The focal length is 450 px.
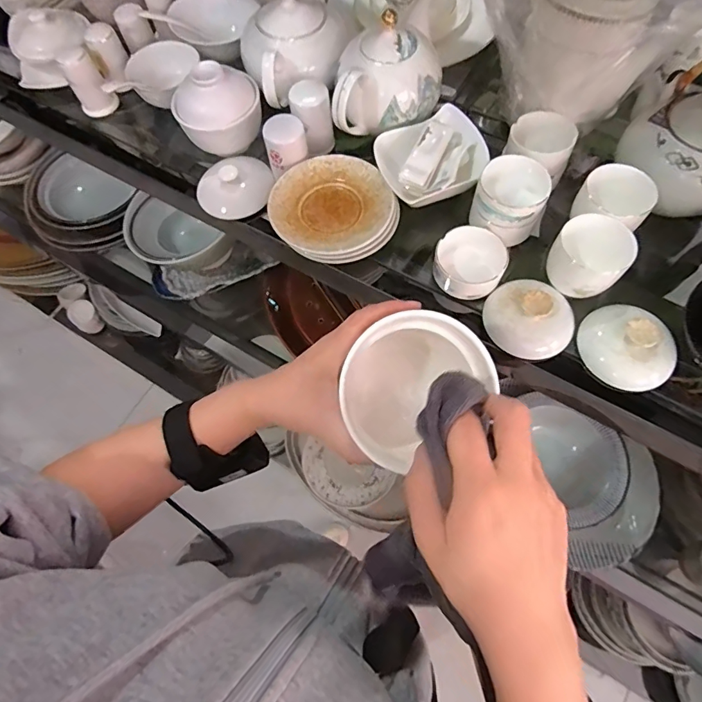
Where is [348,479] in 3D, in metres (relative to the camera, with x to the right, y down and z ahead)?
(-0.006, 0.321, 1.110)

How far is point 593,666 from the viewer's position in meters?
1.110

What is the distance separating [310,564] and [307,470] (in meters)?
0.687

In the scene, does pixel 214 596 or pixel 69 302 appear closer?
pixel 214 596

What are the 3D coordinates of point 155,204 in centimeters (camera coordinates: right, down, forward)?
(-38.0, -28.4, 86.7)

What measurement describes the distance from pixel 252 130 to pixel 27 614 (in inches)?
21.27

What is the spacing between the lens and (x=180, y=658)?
0.204 metres

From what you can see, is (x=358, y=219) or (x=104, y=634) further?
(x=358, y=219)

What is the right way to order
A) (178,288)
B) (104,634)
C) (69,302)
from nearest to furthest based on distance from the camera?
(104,634) → (178,288) → (69,302)

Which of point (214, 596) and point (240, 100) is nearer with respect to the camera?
point (214, 596)

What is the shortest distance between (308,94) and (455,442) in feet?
1.654

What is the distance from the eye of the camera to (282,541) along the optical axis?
0.481 metres

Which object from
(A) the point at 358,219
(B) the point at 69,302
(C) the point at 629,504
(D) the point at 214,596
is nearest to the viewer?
(D) the point at 214,596

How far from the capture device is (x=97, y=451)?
347 millimetres

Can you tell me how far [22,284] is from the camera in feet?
4.870

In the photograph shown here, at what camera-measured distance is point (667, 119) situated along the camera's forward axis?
479 millimetres

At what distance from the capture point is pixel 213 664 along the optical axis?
0.208 metres

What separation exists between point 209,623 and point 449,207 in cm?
50.4

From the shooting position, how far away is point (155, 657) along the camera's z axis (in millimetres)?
200

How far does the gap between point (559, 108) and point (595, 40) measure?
76 mm

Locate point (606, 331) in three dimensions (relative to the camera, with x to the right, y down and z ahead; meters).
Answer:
(0.267, -0.021, 0.464)

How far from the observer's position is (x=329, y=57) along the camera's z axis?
582 millimetres

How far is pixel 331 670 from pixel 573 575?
0.986 meters
